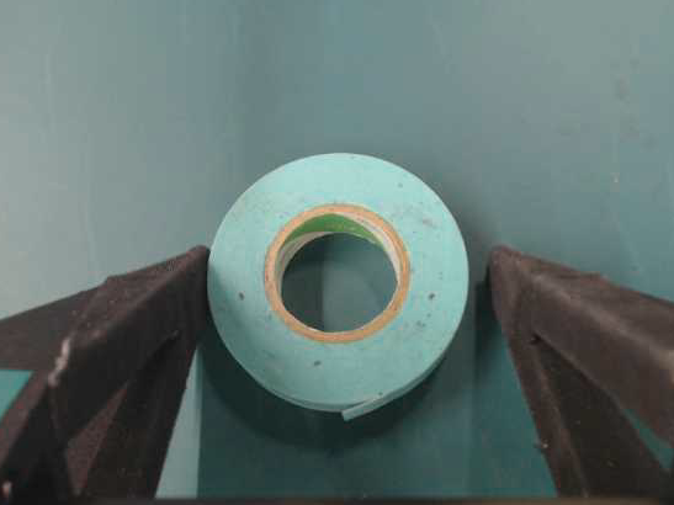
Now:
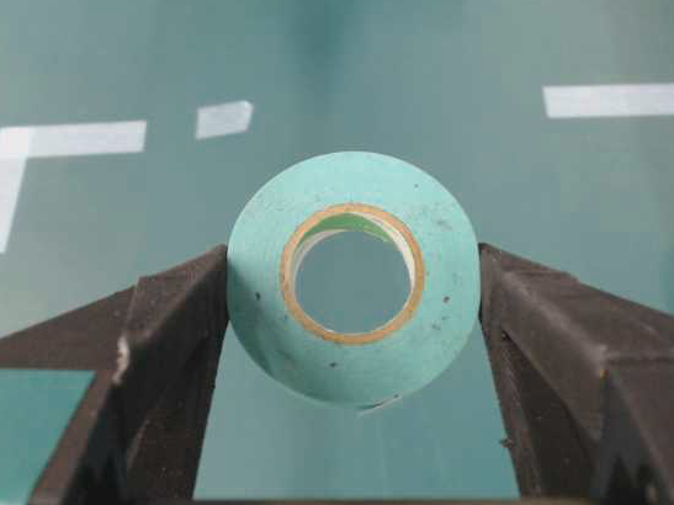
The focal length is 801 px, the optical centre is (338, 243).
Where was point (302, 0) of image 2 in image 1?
out of view
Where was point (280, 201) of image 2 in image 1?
moved
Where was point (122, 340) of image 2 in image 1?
on the gripper
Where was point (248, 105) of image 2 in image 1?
out of view
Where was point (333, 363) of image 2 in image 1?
moved
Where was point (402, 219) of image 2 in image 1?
moved
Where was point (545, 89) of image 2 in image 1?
out of view
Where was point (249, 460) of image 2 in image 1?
hidden
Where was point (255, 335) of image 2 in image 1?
moved
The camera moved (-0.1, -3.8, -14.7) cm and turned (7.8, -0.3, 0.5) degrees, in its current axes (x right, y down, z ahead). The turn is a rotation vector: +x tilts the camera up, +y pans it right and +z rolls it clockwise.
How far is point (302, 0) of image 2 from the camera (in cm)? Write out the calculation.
Match in image 1: out of view, so can't triangulate
Estimated depth ≈ 41.8 cm
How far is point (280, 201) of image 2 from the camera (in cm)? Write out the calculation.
Match in image 1: it moved, so can't triangulate
Estimated depth ≈ 16.8 cm
